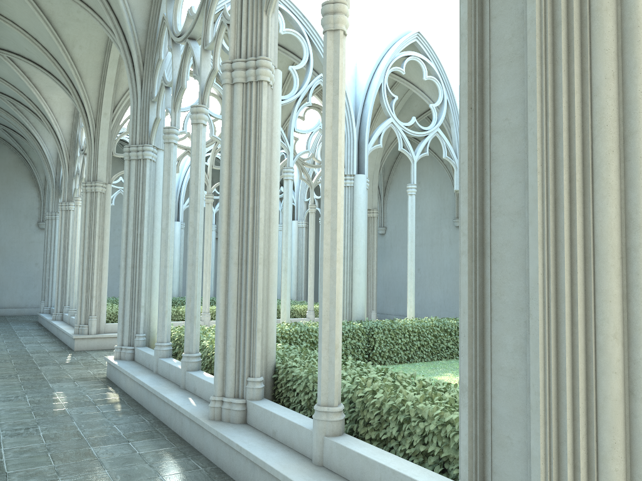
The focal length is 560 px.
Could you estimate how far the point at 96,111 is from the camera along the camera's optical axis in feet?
44.8

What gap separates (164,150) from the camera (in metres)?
8.46

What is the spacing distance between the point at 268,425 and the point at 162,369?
3.41m

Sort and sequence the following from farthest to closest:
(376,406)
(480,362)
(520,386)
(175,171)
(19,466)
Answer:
(175,171), (19,466), (376,406), (480,362), (520,386)

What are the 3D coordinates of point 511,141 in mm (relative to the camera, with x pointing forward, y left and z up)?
(2676, -916, 478)

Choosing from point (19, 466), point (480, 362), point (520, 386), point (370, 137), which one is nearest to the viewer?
point (520, 386)

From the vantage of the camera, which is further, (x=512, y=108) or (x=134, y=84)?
(x=134, y=84)

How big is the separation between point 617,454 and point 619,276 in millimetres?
740

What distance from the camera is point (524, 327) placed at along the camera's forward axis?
2559mm

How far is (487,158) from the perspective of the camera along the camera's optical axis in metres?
2.79

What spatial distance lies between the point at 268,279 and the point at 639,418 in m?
4.03

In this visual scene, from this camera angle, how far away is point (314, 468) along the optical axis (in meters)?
4.22

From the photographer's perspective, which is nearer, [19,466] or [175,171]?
[19,466]

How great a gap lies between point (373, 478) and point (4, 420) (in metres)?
5.24

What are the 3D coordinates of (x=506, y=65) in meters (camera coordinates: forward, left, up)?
(2.72, -0.91, 0.86)

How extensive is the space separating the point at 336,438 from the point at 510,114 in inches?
107

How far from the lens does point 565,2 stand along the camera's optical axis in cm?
249

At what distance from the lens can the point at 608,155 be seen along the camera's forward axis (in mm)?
2399

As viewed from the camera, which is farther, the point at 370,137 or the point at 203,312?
the point at 203,312

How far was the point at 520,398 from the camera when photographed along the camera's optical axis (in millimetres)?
2557

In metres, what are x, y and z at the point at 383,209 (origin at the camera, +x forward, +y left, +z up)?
(24.28, -2.72, 1.36)

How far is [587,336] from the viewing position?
7.85 ft

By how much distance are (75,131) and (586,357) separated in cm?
1780
